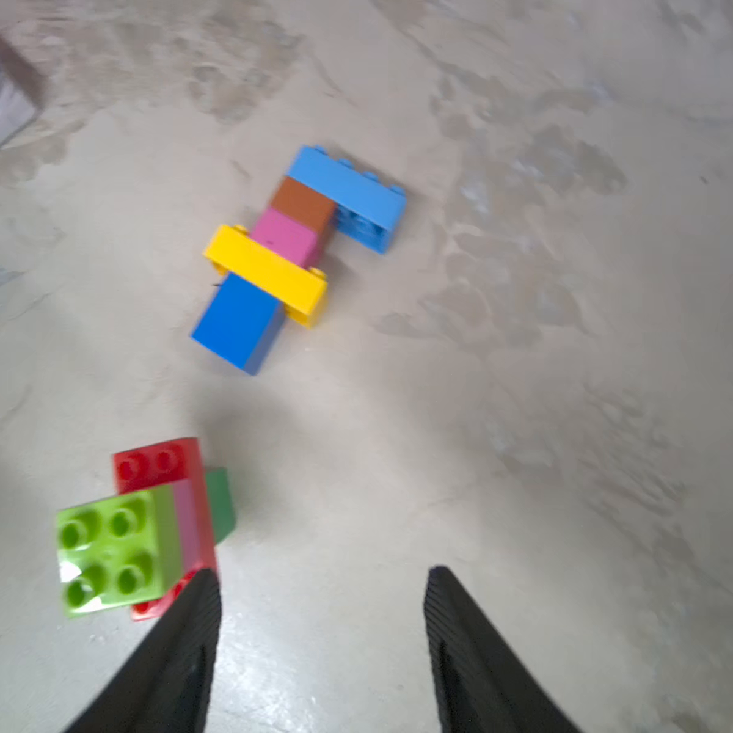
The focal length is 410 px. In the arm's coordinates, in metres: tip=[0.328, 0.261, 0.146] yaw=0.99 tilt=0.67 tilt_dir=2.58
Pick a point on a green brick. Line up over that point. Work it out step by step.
Green brick: pixel (119, 548)
Spot straight below the gripper: (328, 516)
Error right in the picture: about -0.067 m
Error up in the picture: about 0.002 m
Picture right, in the arm's axes = (cos(yaw), sin(yaw)) = (cos(0.99), sin(0.99)) = (0.549, 0.836)
Picture up, in the arm's axes = (-sin(yaw), cos(yaw)) = (-0.836, 0.549)
Move = error right * picture right + error up * picture up = -0.067 * (0.549, 0.836) + 0.002 * (-0.836, 0.549) = (-0.038, -0.055) m
New position = tip + move = (0.328, 0.261) + (-0.038, -0.055) = (0.290, 0.206) m
Distance to move = sqrt((-0.038)^2 + (-0.055)^2) = 0.067 m
Lined up already (within 0.02 m)? 0.067 >= 0.02, so no
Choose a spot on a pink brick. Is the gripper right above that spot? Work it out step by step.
Pink brick: pixel (278, 233)
Spot straight below the gripper: (328, 516)
Error right in the picture: about -0.027 m
Error up in the picture: about 0.138 m
Picture right, in the arm's axes = (cos(yaw), sin(yaw)) = (cos(0.99), sin(0.99)) = (0.549, 0.836)
Picture up, in the arm's axes = (-sin(yaw), cos(yaw)) = (-0.836, 0.549)
Move = error right * picture right + error up * picture up = -0.027 * (0.549, 0.836) + 0.138 * (-0.836, 0.549) = (-0.130, 0.053) m
New position = tip + move = (0.328, 0.261) + (-0.130, 0.053) = (0.198, 0.314) m
Distance to move = sqrt((-0.130)^2 + 0.053^2) = 0.140 m
Lined up (within 0.02 m)? 0.140 >= 0.02, so no
